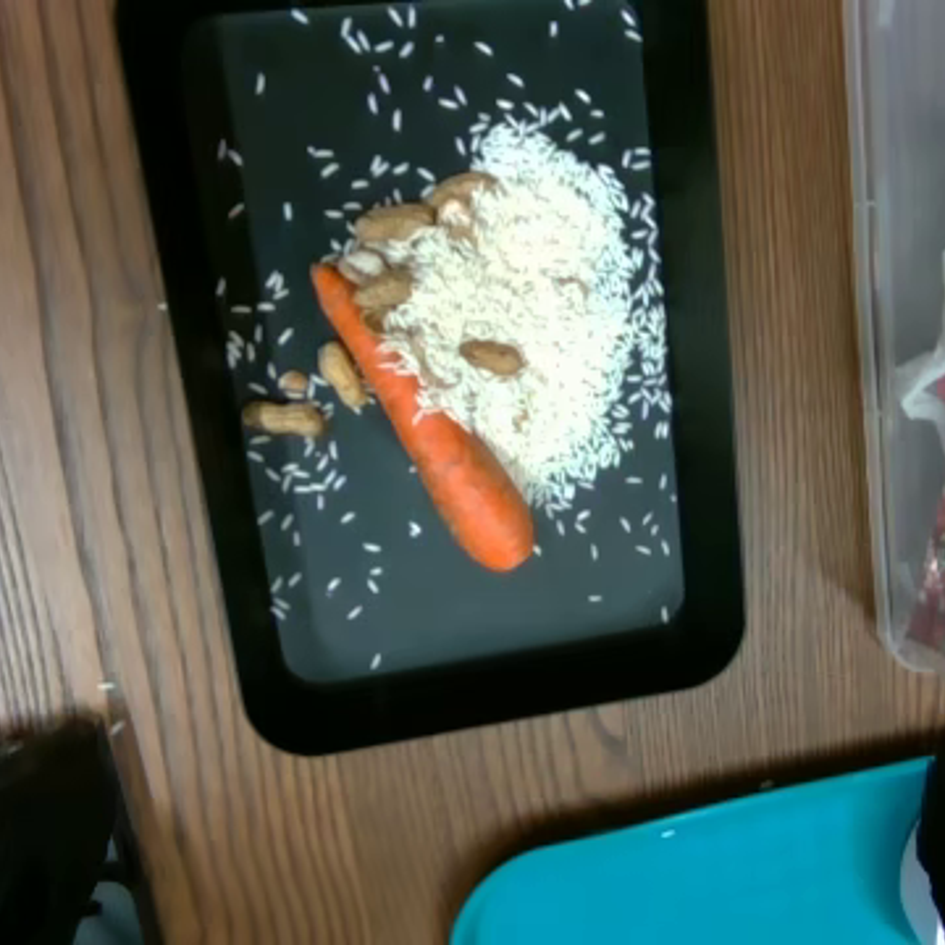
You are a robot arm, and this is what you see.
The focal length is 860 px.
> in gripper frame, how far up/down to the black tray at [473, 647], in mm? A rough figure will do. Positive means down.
143
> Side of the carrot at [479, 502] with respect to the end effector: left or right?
left
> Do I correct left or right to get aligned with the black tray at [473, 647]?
left
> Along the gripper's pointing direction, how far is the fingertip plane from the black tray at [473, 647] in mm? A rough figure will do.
210
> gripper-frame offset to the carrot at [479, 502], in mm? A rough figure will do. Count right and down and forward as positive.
-15, 74, 205
